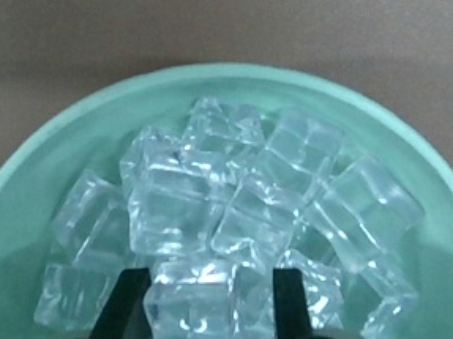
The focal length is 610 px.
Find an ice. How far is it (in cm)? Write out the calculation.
Location: (365, 212)
Edge pixels: (331, 181), (395, 248)
Size in the image = √((395 - 331)² + (248 - 181)²) = 93 px
True size ≈ 2.7 cm
Depth = focal length × true size / size in the image = 610 × 2.7 / 93 = 17.7 cm
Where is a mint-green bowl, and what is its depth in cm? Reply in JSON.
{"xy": [449, 259], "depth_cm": 16.0}
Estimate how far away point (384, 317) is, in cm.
17.6
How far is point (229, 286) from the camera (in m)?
0.17
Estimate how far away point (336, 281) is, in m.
0.18
